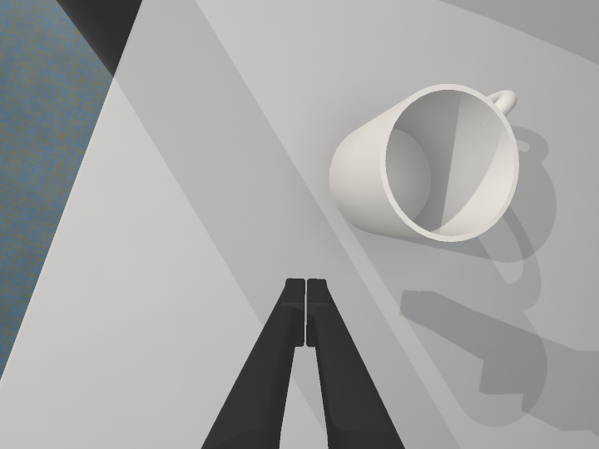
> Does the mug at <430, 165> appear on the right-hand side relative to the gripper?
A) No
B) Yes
B)
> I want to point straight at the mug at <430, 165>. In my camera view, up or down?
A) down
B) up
B)
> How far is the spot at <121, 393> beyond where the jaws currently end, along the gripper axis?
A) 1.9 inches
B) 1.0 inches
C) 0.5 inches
A)
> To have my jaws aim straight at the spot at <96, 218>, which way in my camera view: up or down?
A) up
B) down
A)
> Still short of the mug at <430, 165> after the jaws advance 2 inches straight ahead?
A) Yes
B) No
A)
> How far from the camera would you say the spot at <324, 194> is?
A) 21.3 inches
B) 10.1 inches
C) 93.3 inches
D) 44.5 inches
B)
